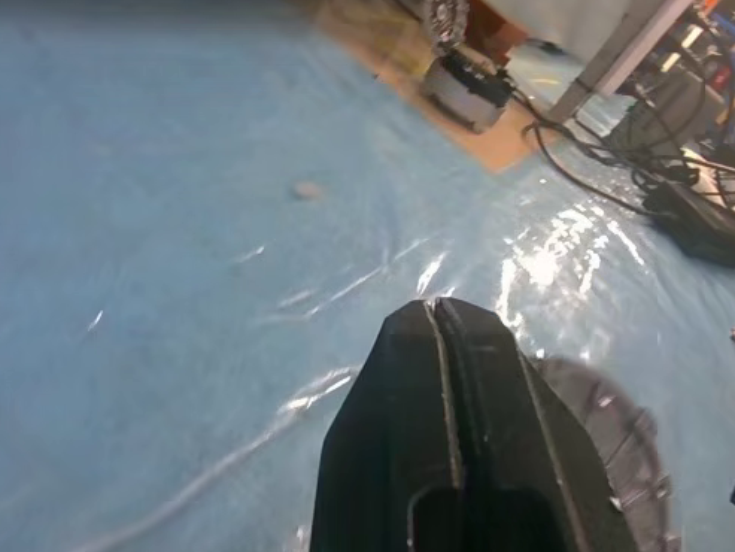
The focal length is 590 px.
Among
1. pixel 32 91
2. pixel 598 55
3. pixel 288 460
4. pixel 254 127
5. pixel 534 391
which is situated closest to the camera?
pixel 534 391

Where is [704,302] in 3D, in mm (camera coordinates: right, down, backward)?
(348, 27, -598)

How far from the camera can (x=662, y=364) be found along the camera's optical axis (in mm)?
432

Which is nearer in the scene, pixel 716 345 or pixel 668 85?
pixel 716 345

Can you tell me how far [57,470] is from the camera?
0.155 metres

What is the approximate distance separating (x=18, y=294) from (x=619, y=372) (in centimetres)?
34.8

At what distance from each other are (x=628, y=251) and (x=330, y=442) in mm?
573

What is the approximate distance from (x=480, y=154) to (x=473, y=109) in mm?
49

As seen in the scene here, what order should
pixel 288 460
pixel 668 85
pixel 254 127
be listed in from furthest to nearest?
pixel 668 85 → pixel 254 127 → pixel 288 460

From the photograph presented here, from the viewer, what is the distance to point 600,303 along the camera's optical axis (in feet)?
1.468

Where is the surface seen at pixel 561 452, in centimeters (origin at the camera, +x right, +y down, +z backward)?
(2.2, 2.0, -6.4)

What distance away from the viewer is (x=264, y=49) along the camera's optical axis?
45.1cm

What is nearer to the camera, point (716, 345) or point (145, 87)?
point (145, 87)

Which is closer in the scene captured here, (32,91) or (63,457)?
(63,457)

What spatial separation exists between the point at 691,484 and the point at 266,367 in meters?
0.262

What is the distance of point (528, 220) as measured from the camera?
0.490 meters

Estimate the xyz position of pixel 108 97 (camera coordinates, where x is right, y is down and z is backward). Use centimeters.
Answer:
(-13.1, -9.0, -29.7)

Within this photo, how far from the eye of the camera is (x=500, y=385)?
7.1 centimetres

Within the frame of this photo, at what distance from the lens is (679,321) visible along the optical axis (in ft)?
1.704

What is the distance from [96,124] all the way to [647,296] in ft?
1.511

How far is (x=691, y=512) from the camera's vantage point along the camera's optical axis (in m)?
0.307

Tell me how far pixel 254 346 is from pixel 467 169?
324 millimetres

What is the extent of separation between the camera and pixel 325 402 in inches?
8.83
